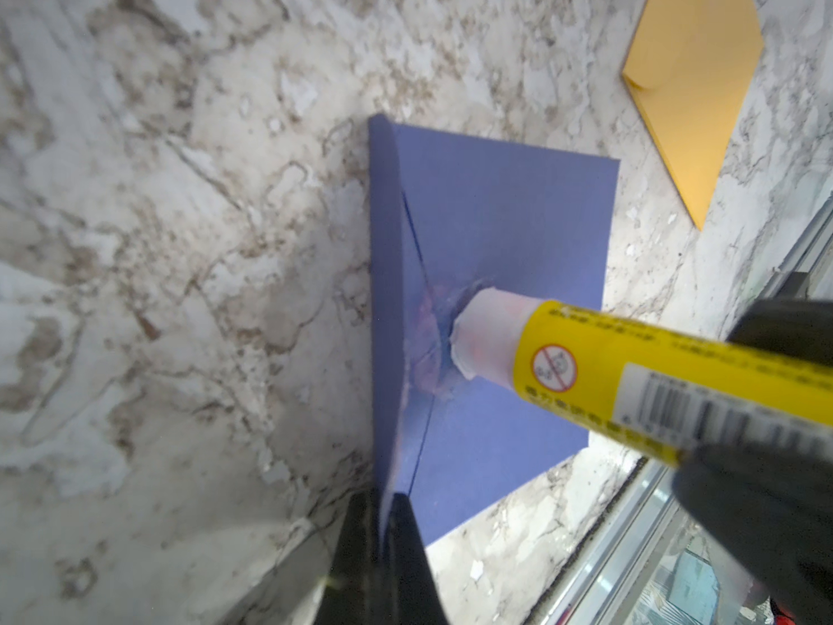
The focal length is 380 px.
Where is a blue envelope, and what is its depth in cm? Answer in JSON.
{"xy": [487, 212], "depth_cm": 9.8}
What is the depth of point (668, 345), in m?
0.065
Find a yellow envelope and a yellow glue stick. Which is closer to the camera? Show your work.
Yellow envelope: pixel (697, 44), depth ≈ 16.1 cm
Yellow glue stick: pixel (655, 388), depth ≈ 6.3 cm
Depths: 6.3 < 16.1
Closer: yellow glue stick
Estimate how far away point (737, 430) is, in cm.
5.6
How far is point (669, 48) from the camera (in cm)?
14.8
